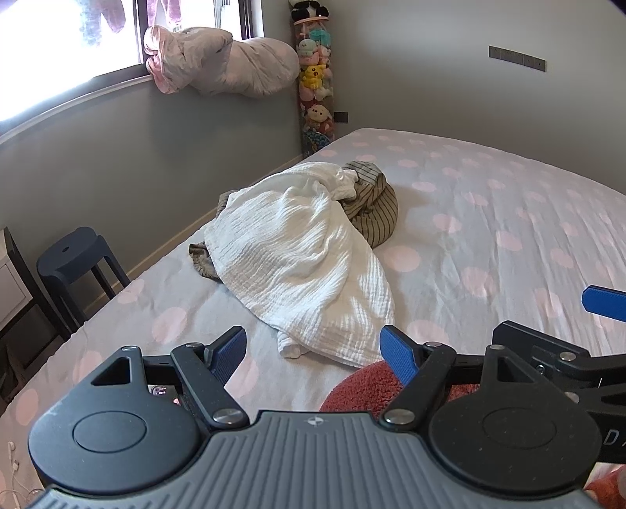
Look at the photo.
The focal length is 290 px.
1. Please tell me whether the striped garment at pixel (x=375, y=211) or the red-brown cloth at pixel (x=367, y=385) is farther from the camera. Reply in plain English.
Between the red-brown cloth at pixel (x=367, y=385) and the striped garment at pixel (x=375, y=211), the one that lies farther from the camera is the striped garment.
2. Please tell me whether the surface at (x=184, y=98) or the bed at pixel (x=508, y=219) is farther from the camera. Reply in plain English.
Between the bed at pixel (x=508, y=219) and the surface at (x=184, y=98), the one that lies farther from the camera is the surface at (x=184, y=98).
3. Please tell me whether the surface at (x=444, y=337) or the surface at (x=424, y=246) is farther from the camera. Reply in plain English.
Between the surface at (x=424, y=246) and the surface at (x=444, y=337), the one that lies farther from the camera is the surface at (x=424, y=246).
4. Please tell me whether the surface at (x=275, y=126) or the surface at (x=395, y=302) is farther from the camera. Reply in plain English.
Between the surface at (x=395, y=302) and the surface at (x=275, y=126), the one that lies farther from the camera is the surface at (x=275, y=126).
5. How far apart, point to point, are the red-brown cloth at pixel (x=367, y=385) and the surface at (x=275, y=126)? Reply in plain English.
The distance from the red-brown cloth at pixel (x=367, y=385) to the surface at (x=275, y=126) is 74.6in.
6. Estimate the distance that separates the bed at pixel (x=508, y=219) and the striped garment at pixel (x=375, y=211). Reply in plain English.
As the crow flies, the bed at pixel (x=508, y=219) to the striped garment at pixel (x=375, y=211) is 14.1in.
